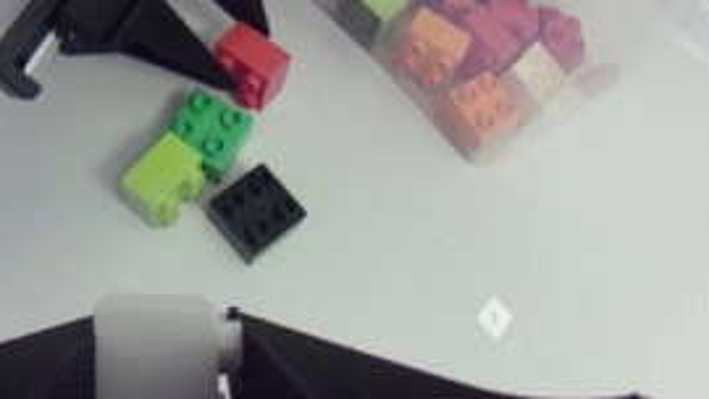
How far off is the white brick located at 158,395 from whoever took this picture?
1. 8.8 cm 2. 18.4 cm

1.

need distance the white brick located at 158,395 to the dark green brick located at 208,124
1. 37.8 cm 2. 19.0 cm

2.

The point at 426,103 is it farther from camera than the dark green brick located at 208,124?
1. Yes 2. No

1.

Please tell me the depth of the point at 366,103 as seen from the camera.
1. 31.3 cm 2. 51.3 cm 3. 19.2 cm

1.

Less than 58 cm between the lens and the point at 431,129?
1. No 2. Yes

2.

